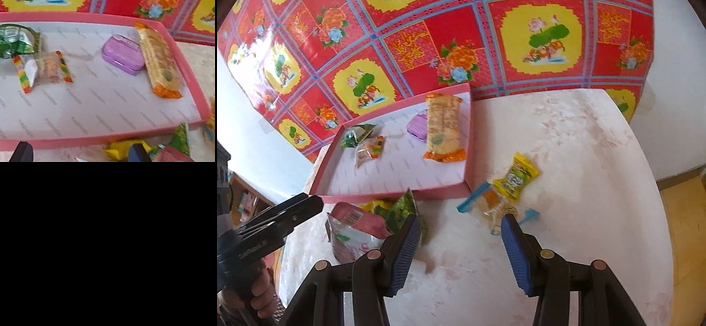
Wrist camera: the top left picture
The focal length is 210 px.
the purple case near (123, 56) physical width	58mm.
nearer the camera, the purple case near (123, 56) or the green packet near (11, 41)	The green packet.
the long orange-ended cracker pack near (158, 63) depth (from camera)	240mm.
